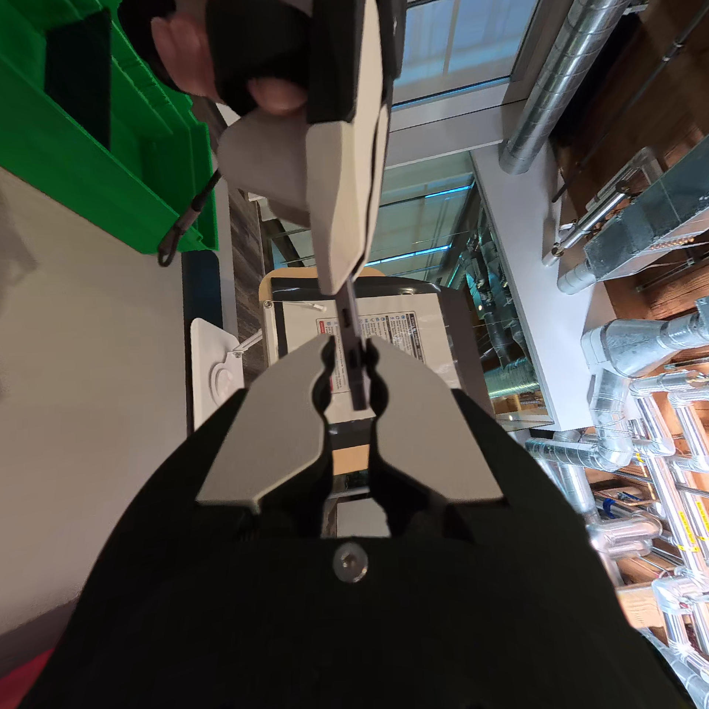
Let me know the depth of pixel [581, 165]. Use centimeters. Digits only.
252.1
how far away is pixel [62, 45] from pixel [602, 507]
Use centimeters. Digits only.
439.1
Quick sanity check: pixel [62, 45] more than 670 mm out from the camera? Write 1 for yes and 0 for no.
0
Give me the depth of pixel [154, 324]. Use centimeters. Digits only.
40.6
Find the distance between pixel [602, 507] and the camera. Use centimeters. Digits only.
305.9
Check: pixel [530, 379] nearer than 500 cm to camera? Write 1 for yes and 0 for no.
1
